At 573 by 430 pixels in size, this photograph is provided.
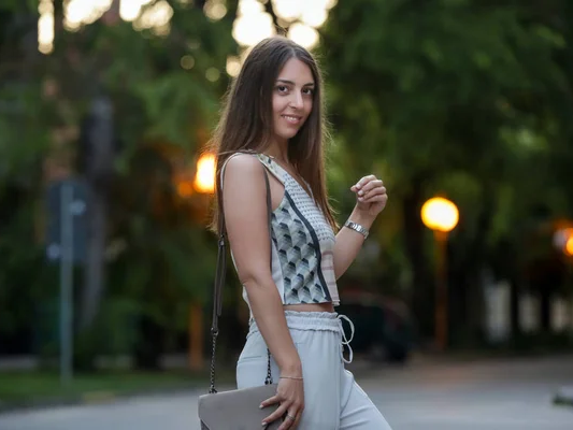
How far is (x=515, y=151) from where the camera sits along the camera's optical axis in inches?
1147

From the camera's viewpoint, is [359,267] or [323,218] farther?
[359,267]

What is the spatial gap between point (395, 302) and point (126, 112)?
1911 centimetres

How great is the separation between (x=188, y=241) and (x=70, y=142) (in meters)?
2.46

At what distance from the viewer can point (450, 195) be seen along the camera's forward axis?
130 feet

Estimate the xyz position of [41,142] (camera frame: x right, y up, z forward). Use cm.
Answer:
(-370, 110, 2446)

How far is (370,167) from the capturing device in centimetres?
3283

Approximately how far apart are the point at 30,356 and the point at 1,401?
15568 millimetres

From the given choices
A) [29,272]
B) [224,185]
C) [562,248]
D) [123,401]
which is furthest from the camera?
[562,248]

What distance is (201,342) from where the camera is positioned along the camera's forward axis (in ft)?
118

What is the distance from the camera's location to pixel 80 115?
80.6ft

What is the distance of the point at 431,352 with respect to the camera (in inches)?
1562

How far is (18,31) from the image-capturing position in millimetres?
25781

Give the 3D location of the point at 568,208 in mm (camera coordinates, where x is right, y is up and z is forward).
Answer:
(4671, 116, 26927)

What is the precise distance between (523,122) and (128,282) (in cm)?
685

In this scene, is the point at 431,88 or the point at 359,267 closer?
the point at 431,88

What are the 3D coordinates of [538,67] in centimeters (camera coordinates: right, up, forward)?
(370, 217, 2389)

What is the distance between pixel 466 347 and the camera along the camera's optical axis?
41568 millimetres

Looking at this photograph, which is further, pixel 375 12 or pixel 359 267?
pixel 359 267

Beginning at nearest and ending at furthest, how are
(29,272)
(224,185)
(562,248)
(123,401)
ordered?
(224,185) → (123,401) → (29,272) → (562,248)

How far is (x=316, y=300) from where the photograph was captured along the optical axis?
403cm

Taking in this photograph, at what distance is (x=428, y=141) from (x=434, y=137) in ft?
0.48

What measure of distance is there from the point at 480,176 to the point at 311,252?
2671cm
